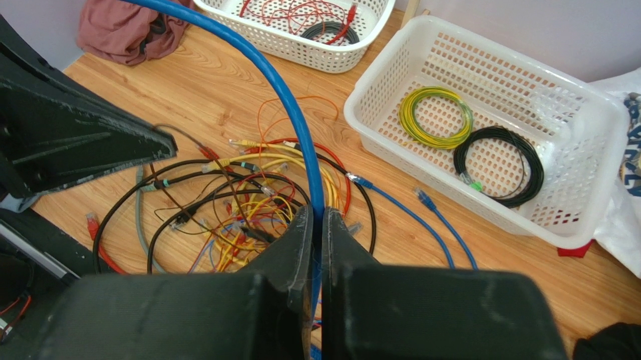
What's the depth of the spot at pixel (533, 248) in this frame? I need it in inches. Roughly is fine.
Approximately 19 inches.
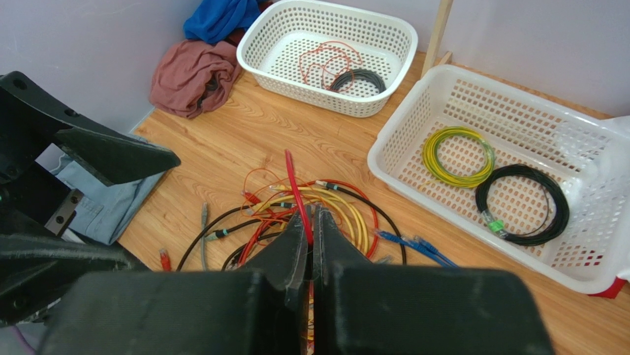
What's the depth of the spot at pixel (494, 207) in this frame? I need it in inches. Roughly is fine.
Approximately 21 inches.
